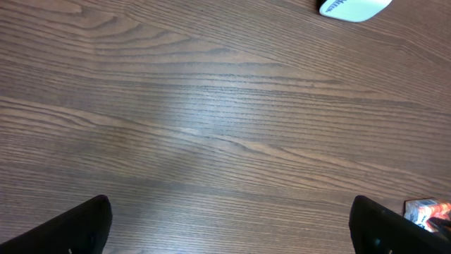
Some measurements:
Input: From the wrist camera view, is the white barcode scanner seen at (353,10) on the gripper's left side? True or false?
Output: false
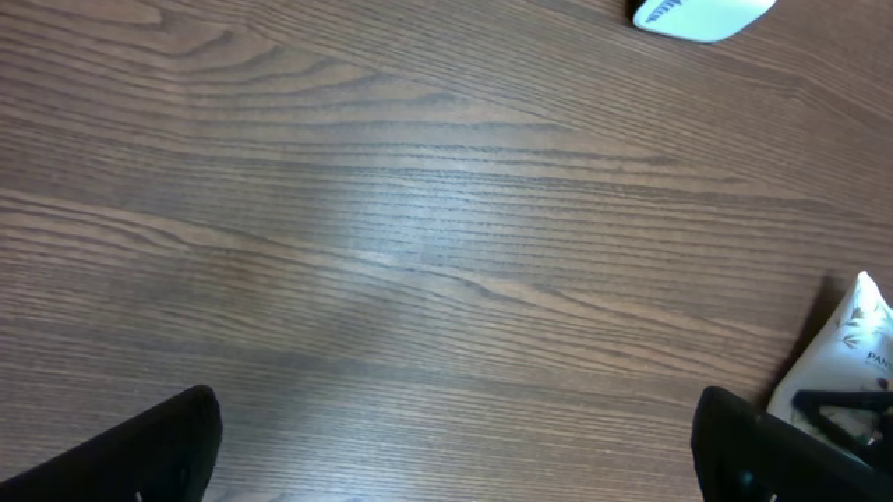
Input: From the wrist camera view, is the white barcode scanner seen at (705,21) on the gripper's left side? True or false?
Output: false
